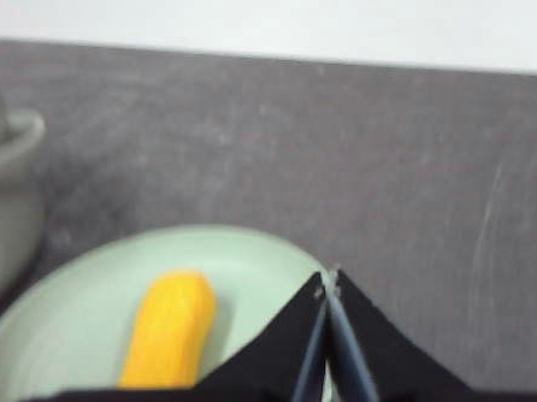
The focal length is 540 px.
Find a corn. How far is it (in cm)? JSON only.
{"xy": [169, 329], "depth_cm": 29.3}
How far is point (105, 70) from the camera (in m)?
0.746
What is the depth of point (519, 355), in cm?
32.5
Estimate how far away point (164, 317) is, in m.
0.299
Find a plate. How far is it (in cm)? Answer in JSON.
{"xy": [55, 314], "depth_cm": 33.5}
